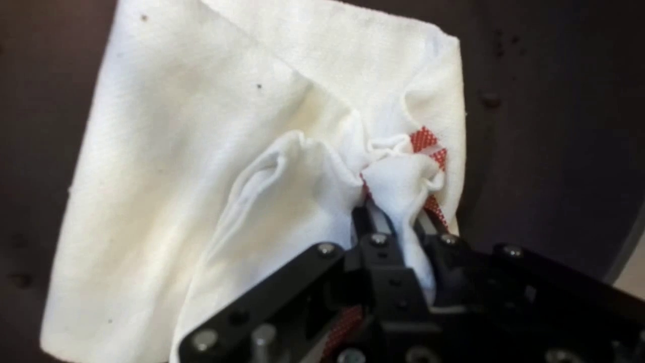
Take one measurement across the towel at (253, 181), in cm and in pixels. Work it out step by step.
True size ≈ 18.3 cm
Opposite edges: (72, 181), (462, 181)
Size in pixels = 462 − 72 = 390 px
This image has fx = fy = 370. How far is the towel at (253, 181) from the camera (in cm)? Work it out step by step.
Depth = focal length × true size ÷ size in pixels = 370 × 18.3 ÷ 390 = 17.4 cm
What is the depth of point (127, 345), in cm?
17.9
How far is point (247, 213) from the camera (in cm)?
16.5
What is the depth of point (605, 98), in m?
0.22
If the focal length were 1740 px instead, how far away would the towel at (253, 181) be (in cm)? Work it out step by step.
Depth = focal length × true size ÷ size in pixels = 1740 × 18.3 ÷ 390 = 81.6 cm
